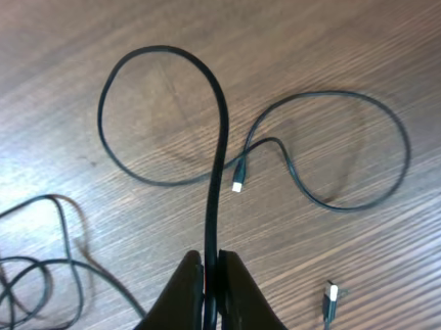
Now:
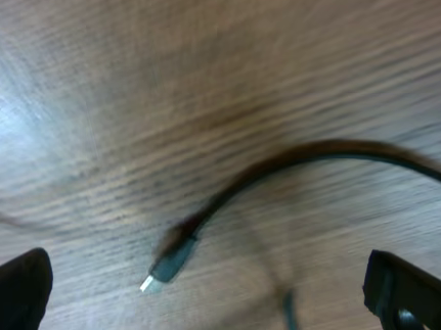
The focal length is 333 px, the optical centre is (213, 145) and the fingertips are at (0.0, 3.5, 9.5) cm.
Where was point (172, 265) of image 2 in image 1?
[240, 175]
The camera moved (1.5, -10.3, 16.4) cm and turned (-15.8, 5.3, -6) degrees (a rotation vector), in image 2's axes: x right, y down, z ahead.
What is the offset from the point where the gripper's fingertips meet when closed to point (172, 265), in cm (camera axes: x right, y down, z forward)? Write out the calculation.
Same point in image 1: (240, 175)
Lens distortion: small
With the camera's turn undone = (240, 175) rotated by (15.8, -5.3, 6) degrees = (211, 84)
Shift in y = 84 - 265 = -181 px
Pixels from centre = 84 - 145 = -61 px
Depth = (focal length * move down - pixels from centre * move ahead) / shift = (333 * (-10.3) - (-61) * 16.4) / (-181) = (-3429.9 - (-1000.4)) / (-181) = -2429.5 / (-181) = 13.4 cm
Right of the camera = (x - centre x) * depth / focal length = (172 - 213) * 13.4 / 333 = -1.6 cm
Down from the camera = (y - centre y) * depth / focal length = (265 - 145) * 13.4 / 333 = 4.8 cm
Offset = (right, down, depth) - fingertips = (-1.6, 4.8, 13.4) - (0.0, 3.5, 9.5) = (-1.6, 1.3, 3.9) cm
Is that point where the fingertips would close? no
